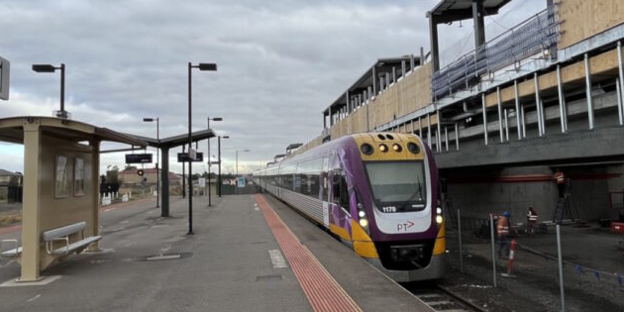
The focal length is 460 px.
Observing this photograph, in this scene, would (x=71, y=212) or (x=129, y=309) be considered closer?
(x=129, y=309)

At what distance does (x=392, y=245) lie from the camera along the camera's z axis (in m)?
9.88

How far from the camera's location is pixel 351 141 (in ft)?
37.4

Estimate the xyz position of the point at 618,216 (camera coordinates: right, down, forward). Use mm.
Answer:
(16196, 3257, 23860)

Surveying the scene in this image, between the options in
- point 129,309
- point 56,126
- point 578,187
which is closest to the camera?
point 129,309

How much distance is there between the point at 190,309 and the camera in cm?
686

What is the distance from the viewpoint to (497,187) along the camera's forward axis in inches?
914

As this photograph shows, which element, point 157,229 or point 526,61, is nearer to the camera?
point 526,61

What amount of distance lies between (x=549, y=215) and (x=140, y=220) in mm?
21958

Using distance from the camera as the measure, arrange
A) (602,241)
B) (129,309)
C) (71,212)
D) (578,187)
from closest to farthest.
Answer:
(129,309)
(71,212)
(602,241)
(578,187)

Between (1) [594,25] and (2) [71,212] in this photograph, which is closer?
(1) [594,25]

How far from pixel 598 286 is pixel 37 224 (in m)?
12.6

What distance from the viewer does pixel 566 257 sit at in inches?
577

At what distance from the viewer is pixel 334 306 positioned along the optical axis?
6.67 m

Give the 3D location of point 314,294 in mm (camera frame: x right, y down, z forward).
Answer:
(51, 2288, 7411)

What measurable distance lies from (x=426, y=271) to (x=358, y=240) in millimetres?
1645

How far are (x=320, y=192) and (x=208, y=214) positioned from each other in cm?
1409

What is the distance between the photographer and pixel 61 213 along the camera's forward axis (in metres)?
11.4

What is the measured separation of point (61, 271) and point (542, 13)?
1203 cm

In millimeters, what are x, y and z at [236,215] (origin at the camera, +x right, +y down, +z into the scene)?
(-4196, 3411, 25705)

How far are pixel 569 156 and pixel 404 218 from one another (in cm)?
393

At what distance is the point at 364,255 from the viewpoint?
1011 cm

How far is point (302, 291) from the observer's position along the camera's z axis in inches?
302
